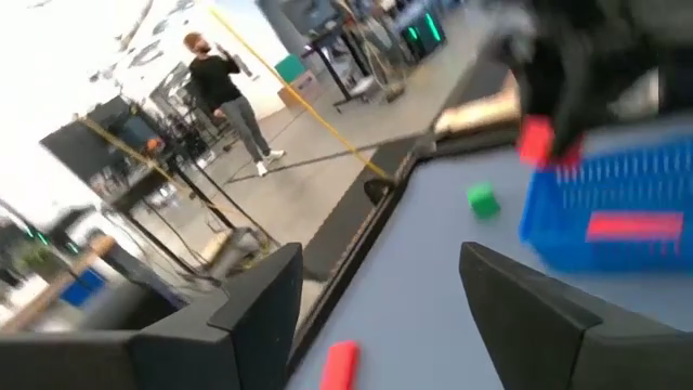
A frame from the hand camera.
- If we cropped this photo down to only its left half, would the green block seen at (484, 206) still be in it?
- No
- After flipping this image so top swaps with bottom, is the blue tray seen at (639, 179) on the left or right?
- Right
